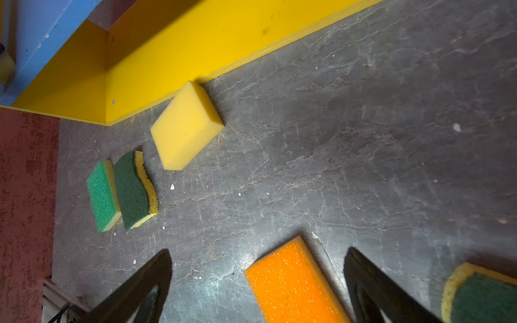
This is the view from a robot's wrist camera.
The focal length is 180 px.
Where's the orange-topped sponge at pixel (293, 283) relative to the claw, left or right?
(1) right
(2) left
(1)
From the fingertips, how far forward (along the gripper axis) is the orange-topped sponge at pixel (293, 283)?
(1) 277 mm
(2) 40 mm
(3) 76 mm
(4) 145 mm
(2)
